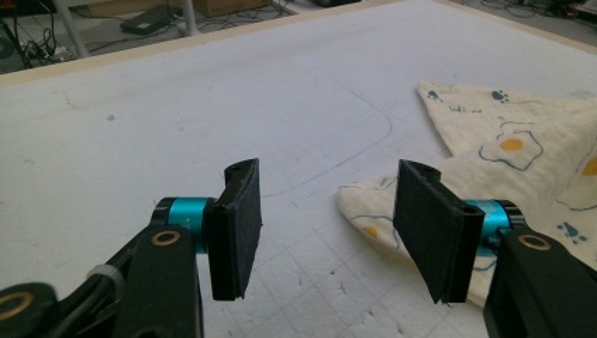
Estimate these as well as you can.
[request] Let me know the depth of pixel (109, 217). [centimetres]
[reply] Close to 17.2 centimetres.
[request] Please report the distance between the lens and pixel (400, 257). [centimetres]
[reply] About 16.4 centimetres.
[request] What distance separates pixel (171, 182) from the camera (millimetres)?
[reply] Estimated at 193 millimetres.
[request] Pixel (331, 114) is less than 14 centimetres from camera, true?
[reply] no
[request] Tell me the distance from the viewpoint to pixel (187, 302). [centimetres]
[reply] Pixel (187, 302) sits about 5.1 centimetres away.
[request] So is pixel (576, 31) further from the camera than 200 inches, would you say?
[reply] no
